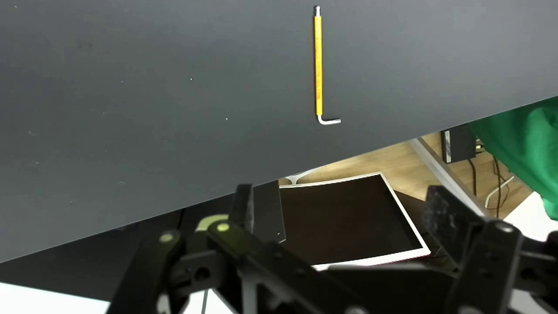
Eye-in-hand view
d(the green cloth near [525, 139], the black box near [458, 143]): 76 centimeters
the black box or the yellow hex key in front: the yellow hex key
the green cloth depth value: 65 centimeters
